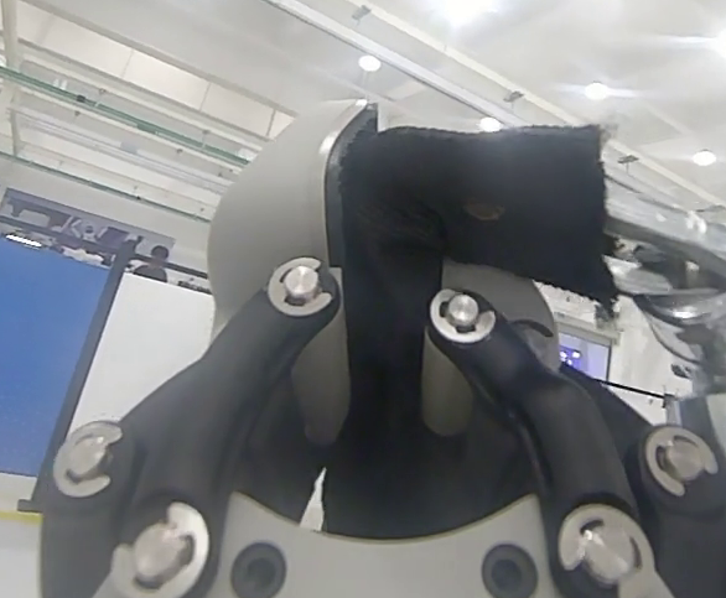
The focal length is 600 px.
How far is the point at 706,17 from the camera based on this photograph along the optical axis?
6585 millimetres

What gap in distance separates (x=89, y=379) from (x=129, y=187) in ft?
21.263

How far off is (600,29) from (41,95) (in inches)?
292.86

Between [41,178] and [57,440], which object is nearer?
[57,440]

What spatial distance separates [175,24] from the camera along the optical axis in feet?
21.275

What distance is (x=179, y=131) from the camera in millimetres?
8427

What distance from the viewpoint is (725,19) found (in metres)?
6.589

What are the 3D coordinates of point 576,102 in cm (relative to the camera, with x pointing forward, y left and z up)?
(768.9, -295.0, 265.3)

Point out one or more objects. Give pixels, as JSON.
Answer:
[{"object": "lock", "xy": [712, 349]}]

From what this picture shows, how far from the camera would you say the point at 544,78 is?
7512mm

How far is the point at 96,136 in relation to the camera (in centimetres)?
815.0

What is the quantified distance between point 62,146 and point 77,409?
657.1cm

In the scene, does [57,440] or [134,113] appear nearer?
[57,440]

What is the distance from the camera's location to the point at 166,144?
27.606ft

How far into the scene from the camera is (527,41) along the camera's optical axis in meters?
7.037

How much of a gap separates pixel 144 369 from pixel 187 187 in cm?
642.3

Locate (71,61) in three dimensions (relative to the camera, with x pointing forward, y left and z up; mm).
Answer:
(7294, 3799, 3010)
